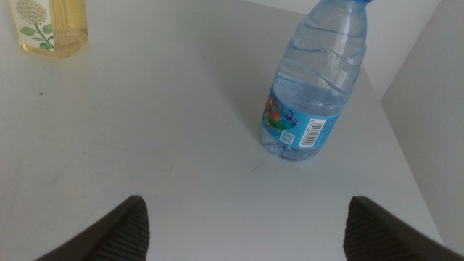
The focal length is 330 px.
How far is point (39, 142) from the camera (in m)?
0.266
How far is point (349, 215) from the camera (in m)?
0.115
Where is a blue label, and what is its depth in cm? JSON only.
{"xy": [300, 129], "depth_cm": 27.3}
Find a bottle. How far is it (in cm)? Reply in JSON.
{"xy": [320, 65], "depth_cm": 24.9}
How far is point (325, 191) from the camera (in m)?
0.290
